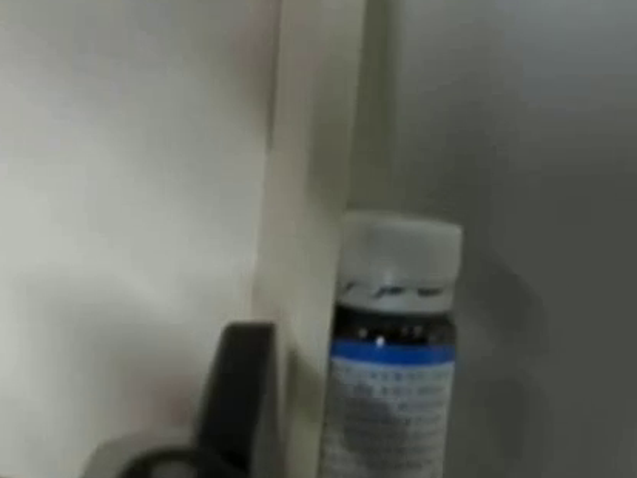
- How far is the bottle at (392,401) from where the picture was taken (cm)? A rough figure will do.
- About 18 centimeters.
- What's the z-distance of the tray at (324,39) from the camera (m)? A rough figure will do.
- Somewhere near 0.17 meters.
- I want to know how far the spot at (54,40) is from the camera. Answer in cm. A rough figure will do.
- I'd say 18 centimeters.
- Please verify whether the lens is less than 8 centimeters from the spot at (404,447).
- no
